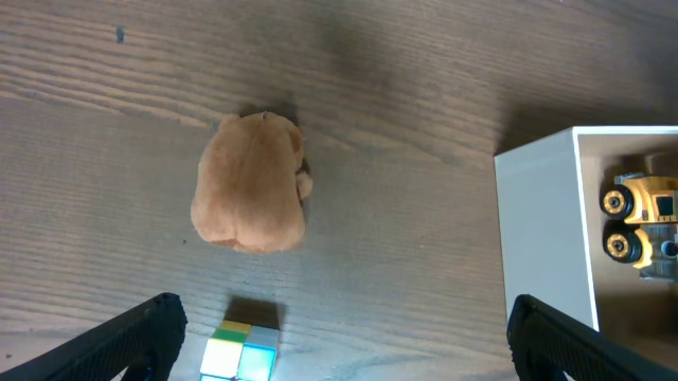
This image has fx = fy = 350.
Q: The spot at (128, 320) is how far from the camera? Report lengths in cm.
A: 7.7
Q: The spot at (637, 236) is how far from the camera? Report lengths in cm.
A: 32.2
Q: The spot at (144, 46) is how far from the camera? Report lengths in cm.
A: 31.4
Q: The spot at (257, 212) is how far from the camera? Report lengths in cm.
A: 23.4
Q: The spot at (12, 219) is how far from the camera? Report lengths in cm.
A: 28.4
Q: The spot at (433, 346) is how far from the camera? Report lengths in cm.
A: 31.9
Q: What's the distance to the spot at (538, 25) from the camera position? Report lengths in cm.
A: 37.1
